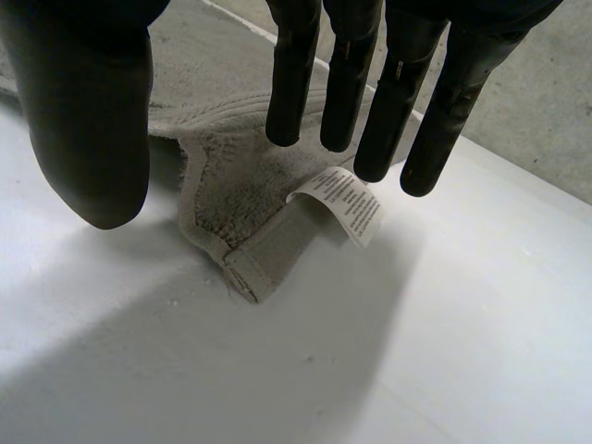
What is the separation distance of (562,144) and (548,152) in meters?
0.02

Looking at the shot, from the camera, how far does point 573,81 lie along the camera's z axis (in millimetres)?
484

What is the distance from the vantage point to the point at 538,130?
0.52 m

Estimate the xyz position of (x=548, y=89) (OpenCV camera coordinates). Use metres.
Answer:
(0.354, -0.179, 0.499)

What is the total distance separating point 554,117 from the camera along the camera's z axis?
0.51 m

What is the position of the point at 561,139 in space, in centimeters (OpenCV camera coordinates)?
(37.9, -11.3, 51.0)

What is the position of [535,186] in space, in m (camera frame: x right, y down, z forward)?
(0.329, -0.044, 0.490)

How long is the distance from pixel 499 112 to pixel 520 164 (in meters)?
0.08

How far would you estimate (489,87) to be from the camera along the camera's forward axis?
53.1 centimetres

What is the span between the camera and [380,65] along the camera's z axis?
23.37 inches

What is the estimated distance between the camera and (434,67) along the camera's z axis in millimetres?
556

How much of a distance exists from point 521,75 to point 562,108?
0.07m

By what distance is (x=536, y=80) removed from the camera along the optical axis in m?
0.50

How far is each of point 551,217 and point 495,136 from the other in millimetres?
179

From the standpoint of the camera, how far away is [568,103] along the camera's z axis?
493 millimetres

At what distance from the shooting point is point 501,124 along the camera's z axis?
53.9 cm
